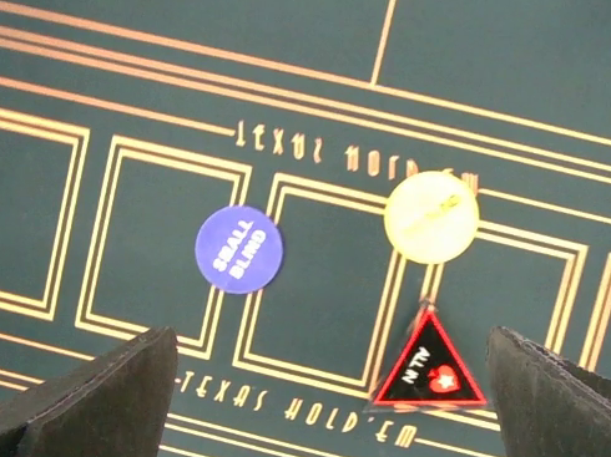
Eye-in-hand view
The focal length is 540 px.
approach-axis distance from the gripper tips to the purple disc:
130 mm.
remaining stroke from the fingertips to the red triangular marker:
73 mm.
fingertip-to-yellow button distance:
159 mm.
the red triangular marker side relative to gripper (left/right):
Right.
